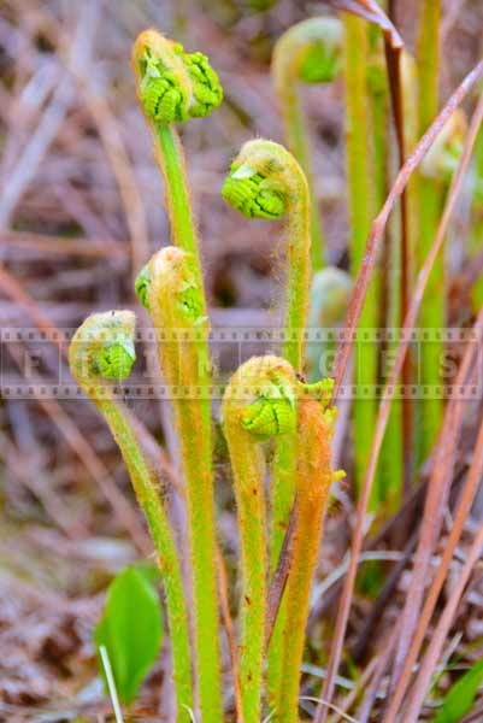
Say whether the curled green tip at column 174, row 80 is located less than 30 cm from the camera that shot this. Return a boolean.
False
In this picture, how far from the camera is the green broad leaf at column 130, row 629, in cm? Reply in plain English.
The z-distance from the camera to the green broad leaf at column 130, row 629 is 59.4 cm.
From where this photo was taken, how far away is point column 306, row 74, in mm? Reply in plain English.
The range from the camera to point column 306, row 74 is 662 mm.
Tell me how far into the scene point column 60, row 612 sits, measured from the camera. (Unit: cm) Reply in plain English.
Point column 60, row 612 is at a depth of 70.5 cm.
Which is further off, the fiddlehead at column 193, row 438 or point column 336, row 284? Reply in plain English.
Of the fiddlehead at column 193, row 438 and point column 336, row 284, the one sitting further away is point column 336, row 284.
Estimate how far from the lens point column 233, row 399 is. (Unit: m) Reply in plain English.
The distance from the camera to point column 233, row 399 is 0.443 m.
